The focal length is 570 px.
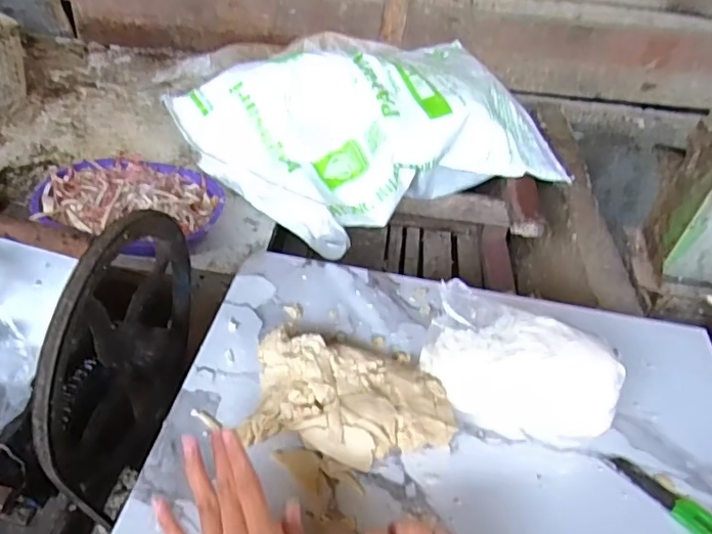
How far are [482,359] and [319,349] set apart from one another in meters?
0.139

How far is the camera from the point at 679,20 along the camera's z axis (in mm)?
1436

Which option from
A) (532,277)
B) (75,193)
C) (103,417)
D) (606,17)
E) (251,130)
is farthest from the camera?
(606,17)

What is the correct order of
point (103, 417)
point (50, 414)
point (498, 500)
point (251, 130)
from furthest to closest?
point (251, 130) → point (103, 417) → point (498, 500) → point (50, 414)

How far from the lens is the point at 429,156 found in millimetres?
1016

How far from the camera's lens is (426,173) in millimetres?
1035

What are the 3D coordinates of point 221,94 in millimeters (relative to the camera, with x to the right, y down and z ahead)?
(-246, -314, 1020)

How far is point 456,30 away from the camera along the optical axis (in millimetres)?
1457

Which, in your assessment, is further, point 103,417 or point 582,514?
point 103,417

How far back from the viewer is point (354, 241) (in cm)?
127.6

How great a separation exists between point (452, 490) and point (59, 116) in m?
1.152

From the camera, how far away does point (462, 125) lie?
1031 mm

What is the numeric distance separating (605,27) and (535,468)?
1.317 metres

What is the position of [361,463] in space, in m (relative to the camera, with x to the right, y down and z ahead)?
(0.004, 0.154, 0.447)

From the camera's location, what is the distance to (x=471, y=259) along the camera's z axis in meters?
1.265

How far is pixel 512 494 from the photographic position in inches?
17.98

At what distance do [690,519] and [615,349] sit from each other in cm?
16.9

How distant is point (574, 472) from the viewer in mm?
477

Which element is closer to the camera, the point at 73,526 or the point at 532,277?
the point at 73,526

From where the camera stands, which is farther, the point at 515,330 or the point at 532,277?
the point at 532,277

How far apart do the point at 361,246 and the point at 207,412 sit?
2.675 feet

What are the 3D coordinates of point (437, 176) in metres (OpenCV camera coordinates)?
(0.155, -0.175, 1.109)

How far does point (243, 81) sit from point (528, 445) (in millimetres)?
799
